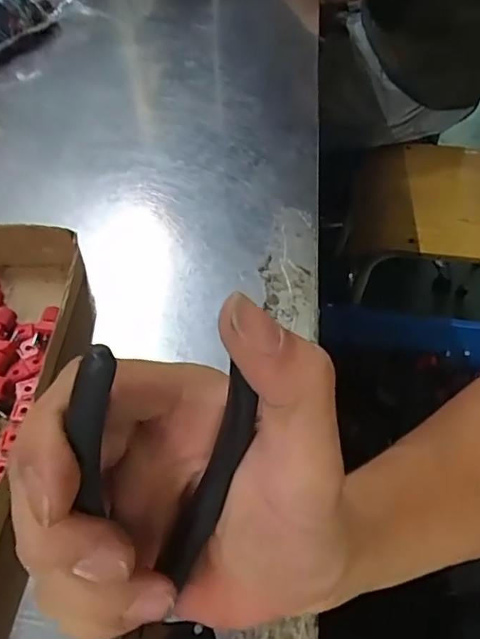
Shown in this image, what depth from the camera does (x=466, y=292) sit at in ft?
4.876

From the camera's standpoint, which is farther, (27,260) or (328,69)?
(328,69)

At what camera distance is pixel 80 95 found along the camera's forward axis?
62.8cm

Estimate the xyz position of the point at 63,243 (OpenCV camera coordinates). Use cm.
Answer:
(-12.6, -5.5, 40.0)

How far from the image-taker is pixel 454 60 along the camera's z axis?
0.987m

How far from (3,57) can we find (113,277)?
43.2 centimetres

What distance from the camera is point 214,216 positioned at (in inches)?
17.97

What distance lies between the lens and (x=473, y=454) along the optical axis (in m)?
0.260

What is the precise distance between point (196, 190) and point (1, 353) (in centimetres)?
21.7

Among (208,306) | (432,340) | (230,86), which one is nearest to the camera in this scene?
(208,306)

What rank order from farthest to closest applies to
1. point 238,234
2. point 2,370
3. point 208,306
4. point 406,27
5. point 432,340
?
1. point 432,340
2. point 406,27
3. point 238,234
4. point 208,306
5. point 2,370

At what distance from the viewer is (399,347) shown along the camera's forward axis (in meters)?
1.048

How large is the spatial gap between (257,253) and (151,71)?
1.092ft

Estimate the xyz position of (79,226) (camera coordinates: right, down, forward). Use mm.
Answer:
(-131, -76, 452)

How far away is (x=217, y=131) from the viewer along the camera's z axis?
1.792ft

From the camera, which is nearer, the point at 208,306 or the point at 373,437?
the point at 208,306

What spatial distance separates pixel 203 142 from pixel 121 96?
0.136m

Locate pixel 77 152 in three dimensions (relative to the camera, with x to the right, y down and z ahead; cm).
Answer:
(-15.3, -15.7, 52.0)

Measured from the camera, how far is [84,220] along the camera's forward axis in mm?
457

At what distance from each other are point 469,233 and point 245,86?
22.04 inches

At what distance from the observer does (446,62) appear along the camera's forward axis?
986 mm
